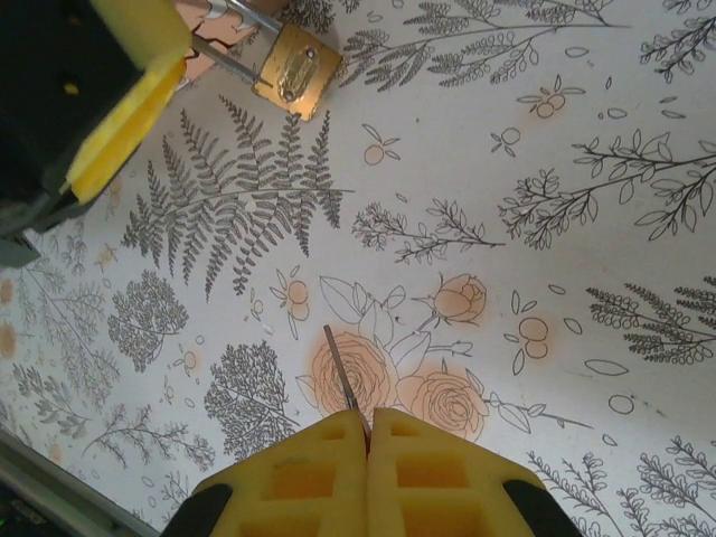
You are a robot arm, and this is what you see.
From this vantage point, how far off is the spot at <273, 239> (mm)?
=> 199 millimetres, roughly.
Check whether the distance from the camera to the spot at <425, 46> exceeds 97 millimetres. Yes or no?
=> yes
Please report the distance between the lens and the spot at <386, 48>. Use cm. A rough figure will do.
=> About 17 centimetres from the camera.
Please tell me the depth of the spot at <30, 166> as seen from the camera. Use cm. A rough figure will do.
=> The depth is 10 centimetres.
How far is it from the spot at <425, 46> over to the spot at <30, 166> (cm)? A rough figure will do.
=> My estimate is 13 centimetres.
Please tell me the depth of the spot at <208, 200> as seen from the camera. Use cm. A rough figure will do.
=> I'd say 22 centimetres.
